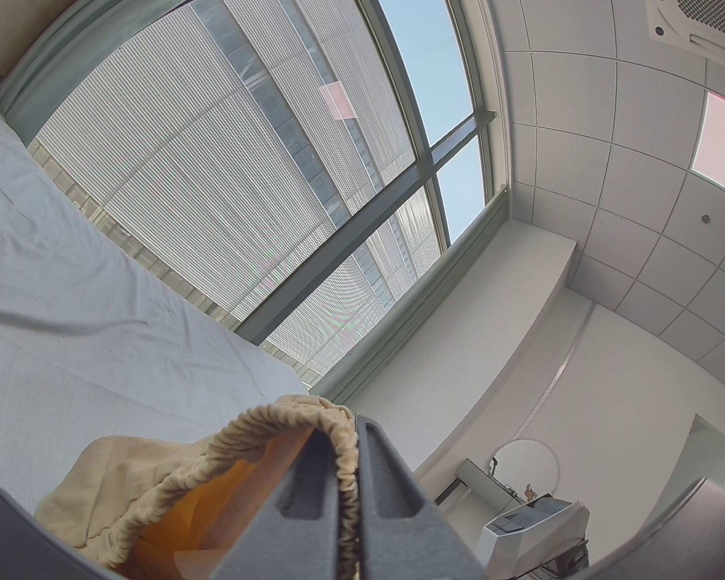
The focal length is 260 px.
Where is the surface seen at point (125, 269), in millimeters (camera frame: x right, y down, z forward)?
(-759, -64, 625)

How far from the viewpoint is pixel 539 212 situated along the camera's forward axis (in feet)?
7.42

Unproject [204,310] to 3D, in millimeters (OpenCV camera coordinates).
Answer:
(-819, 108, 1194)

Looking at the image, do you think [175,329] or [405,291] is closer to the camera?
[175,329]

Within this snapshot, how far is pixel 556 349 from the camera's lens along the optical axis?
236.4 centimetres

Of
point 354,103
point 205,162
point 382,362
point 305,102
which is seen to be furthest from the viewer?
point 382,362

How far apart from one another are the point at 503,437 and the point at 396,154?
2652 millimetres

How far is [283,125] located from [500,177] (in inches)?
88.08

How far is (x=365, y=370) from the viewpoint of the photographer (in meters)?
1.99

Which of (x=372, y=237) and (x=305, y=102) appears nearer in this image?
(x=305, y=102)

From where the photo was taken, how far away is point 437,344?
7.073ft

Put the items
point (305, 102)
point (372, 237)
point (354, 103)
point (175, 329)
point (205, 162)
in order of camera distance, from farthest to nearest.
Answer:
point (372, 237) → point (354, 103) → point (305, 102) → point (205, 162) → point (175, 329)

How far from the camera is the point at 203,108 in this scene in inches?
31.11

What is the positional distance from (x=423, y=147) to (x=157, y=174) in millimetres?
1598

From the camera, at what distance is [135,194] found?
0.76 m

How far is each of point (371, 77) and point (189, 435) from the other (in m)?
1.76

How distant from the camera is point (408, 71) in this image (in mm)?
1327

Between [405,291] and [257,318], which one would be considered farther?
[405,291]

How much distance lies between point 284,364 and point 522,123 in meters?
2.58

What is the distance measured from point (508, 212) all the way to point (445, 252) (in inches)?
44.10

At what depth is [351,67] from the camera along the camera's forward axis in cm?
111.6

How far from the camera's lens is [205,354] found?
0.74 m

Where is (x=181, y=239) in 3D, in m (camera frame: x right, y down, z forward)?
(-0.809, -0.226, 0.974)
